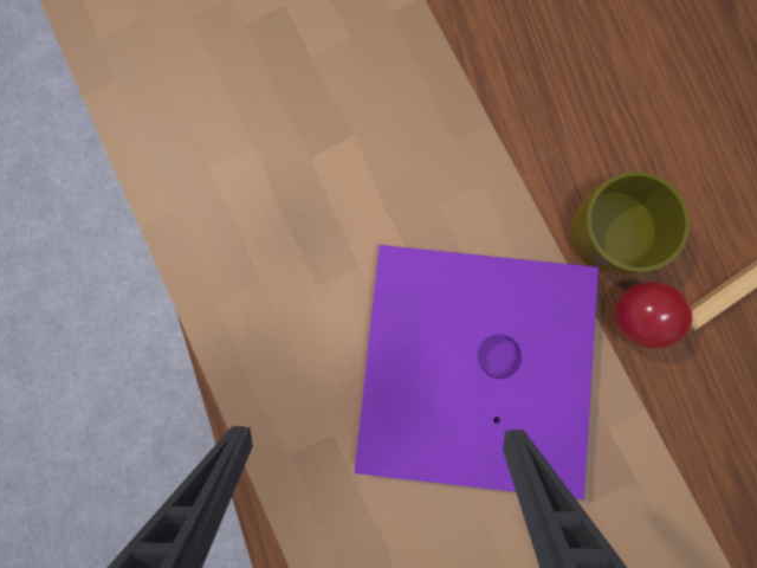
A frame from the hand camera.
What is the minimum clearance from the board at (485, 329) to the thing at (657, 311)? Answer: 12 millimeters
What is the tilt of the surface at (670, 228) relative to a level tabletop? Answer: 86 degrees
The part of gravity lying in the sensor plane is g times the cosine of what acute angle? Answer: 84 degrees
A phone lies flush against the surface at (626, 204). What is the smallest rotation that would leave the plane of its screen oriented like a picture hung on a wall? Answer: 90 degrees
